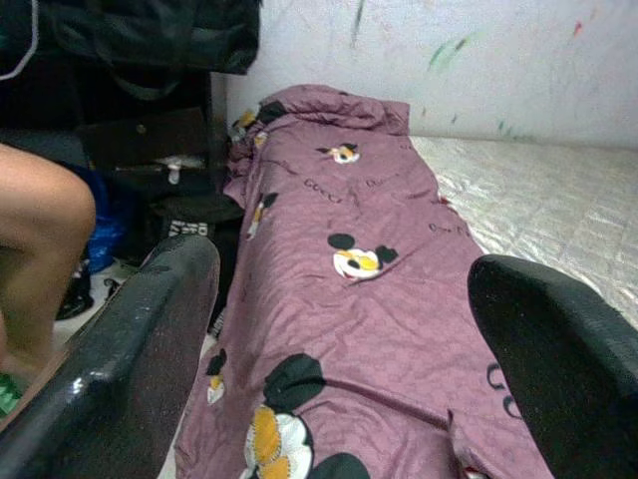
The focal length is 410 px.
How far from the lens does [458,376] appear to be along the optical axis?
55.1cm

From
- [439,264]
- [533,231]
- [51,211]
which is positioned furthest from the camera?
[533,231]

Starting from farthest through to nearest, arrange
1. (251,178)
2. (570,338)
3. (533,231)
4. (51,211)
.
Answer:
(251,178) → (533,231) → (51,211) → (570,338)

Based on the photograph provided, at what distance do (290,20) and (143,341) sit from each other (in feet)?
4.408

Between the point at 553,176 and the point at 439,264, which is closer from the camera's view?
the point at 439,264

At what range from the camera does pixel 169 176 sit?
1.052 m

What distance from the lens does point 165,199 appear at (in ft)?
3.471

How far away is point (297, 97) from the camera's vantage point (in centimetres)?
127.9

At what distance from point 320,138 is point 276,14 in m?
0.391

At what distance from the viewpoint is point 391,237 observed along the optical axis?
0.836 metres

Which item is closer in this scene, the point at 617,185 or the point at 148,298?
the point at 148,298

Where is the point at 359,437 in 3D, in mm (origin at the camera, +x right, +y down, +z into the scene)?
(44, 233, 468)

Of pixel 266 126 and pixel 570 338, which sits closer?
pixel 570 338

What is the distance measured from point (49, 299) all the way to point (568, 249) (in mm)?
1051

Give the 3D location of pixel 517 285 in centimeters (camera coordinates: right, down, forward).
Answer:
(3.9, 1.0, 8.1)

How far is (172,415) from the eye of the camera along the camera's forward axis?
0.247ft

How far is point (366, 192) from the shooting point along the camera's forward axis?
0.981 metres

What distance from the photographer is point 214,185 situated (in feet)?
3.597

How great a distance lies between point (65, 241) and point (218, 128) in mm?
588

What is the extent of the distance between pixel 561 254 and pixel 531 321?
0.935m

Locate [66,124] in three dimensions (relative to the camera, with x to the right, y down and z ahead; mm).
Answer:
(-589, -261, 928)

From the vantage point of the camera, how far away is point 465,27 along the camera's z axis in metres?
1.300

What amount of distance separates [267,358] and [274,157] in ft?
2.135
